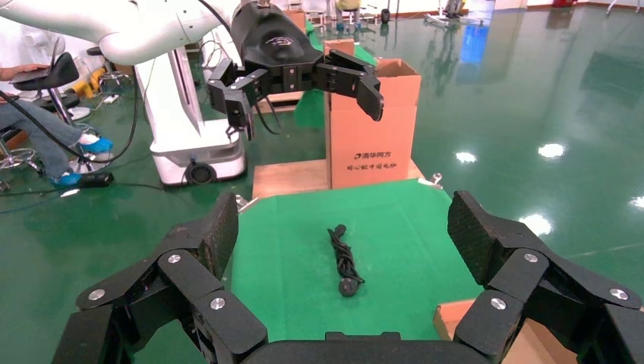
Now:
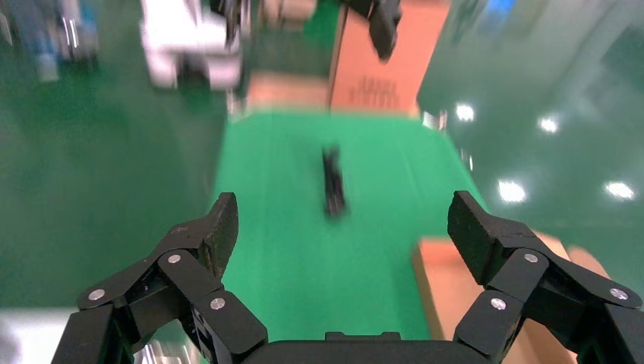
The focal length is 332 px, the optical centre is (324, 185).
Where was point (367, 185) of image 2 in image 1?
[377, 254]
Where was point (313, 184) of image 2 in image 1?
[325, 263]
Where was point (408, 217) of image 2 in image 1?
[423, 279]
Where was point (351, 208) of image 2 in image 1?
[364, 279]
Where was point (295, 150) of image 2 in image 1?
[304, 233]
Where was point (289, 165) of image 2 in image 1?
[301, 248]
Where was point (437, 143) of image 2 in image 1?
[437, 200]
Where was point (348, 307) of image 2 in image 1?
out of view
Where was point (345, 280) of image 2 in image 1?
hidden
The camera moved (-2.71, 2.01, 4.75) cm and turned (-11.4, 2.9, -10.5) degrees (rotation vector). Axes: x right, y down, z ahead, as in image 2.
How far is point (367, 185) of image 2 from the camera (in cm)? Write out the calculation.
Same point in image 1: (377, 254)
Lens distortion: small
With the camera's turn undone = (377, 254) rotated by (11.4, -2.9, 10.5) degrees = (352, 194)
Shift in x = 352 − 367 = -15 px
Pixels from centre = 352 − 324 = 28 px
Depth = (focal length × move right − pixels from centre × move ahead) / shift = (332 × (-2.71) − 28 × 4.75) / (-15) = (-899.72 − 133) / (-15) = -1032.72 / (-15) = 68.8 cm
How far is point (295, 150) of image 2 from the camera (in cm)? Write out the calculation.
Same point in image 1: (304, 233)
Lens distortion: small
With the camera's turn undone = (304, 233) rotated by (11.4, -2.9, 10.5) degrees = (285, 161)
Shift in y = 161 − 150 = 11 px
Pixels from centre = 161 − 185 = -24 px
Depth = (focal length × move down − pixels from centre × move ahead) / shift = (332 × 2.01 − (-24) × 4.75) / 11 = (667.32 − (-114)) / 11 = 781.32 / 11 = 71.0 cm
